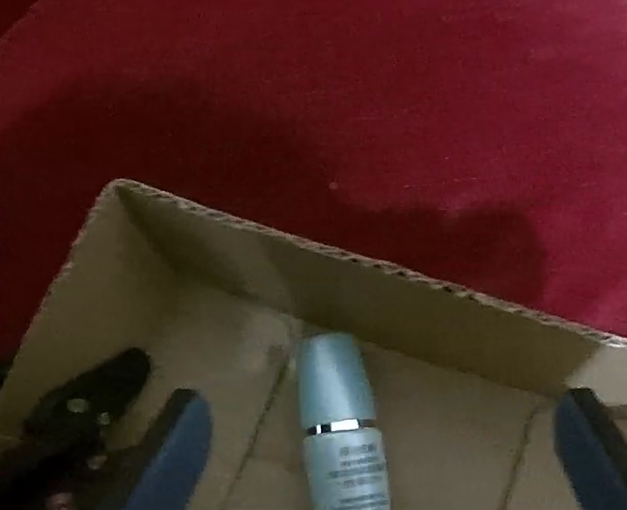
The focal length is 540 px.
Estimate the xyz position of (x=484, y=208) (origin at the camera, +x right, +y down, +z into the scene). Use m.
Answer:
(0.070, -0.019, 0.214)

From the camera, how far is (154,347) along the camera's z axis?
0.685ft

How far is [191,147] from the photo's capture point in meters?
0.252

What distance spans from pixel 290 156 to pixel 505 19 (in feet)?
0.466

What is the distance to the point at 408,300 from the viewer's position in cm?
14.7

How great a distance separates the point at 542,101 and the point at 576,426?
0.188 metres

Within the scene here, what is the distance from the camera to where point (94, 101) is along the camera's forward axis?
0.280m

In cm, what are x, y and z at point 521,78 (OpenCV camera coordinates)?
(10.1, -8.8, 24.0)

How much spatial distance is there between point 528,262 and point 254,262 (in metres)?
0.109

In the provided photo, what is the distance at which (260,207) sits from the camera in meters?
0.232

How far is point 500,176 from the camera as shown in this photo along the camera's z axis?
0.719 feet

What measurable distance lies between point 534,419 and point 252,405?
4.06 inches

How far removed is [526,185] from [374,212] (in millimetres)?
67

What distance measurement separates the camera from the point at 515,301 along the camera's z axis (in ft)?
0.643

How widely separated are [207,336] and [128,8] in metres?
0.238

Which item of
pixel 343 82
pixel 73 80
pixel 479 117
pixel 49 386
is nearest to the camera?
pixel 49 386

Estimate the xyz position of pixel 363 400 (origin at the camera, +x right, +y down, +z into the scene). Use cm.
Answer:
(1.5, 4.7, 16.9)

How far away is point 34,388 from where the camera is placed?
0.150m

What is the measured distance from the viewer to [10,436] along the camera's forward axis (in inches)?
5.60

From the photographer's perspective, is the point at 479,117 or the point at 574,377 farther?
the point at 479,117

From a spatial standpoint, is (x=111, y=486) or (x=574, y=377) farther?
(x=574, y=377)

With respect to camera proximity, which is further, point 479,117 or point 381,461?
point 479,117

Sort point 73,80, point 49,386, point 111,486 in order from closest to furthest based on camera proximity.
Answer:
point 111,486, point 49,386, point 73,80
